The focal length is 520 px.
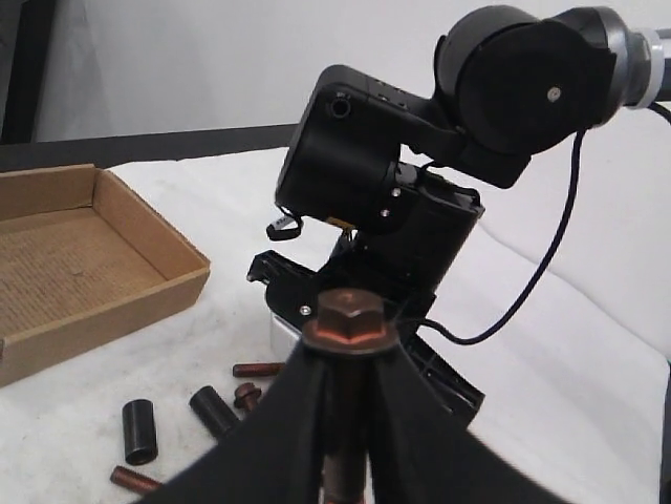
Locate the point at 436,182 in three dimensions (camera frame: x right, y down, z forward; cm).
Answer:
(5.4, -2.6, 28.1)

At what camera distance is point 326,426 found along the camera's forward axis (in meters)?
0.11

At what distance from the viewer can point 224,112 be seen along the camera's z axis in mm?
1068

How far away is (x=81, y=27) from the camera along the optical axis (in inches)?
49.72

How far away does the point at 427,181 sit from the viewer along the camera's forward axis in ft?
0.91

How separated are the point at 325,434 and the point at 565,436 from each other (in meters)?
0.46

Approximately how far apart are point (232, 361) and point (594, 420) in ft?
1.22

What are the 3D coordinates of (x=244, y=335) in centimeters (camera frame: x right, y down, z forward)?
(-7.4, 8.5, 41.7)

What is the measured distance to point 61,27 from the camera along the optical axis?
1.31 m

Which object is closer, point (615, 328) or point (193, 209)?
point (193, 209)

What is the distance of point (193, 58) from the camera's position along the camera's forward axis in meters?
1.08

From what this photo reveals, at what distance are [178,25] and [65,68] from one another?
1.500 feet

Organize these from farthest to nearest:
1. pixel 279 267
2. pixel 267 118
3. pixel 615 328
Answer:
1. pixel 267 118
2. pixel 615 328
3. pixel 279 267

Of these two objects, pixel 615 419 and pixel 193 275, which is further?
pixel 615 419

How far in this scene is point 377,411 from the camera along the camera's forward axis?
0.310ft

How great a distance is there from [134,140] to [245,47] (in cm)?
45.1

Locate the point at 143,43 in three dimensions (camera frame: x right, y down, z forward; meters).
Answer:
(-0.426, -0.410, 1.152)

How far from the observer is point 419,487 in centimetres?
6.3

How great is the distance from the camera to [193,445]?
0.32 m

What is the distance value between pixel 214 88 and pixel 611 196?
0.76 metres

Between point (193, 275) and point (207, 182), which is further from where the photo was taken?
point (207, 182)

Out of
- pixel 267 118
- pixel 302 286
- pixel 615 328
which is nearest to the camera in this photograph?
pixel 302 286

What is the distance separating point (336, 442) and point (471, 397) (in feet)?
0.67
